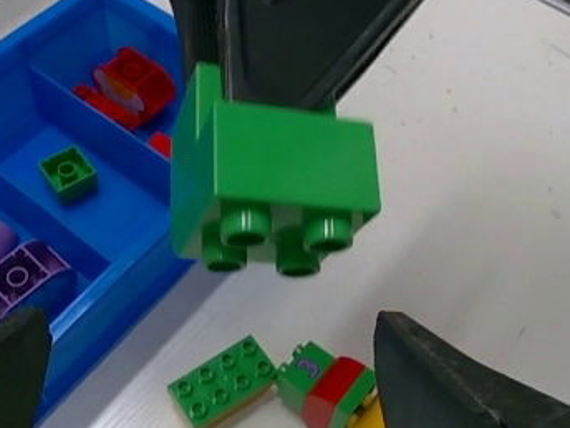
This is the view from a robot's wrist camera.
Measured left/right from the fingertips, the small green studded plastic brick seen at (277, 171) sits 0.5 inches to the right.
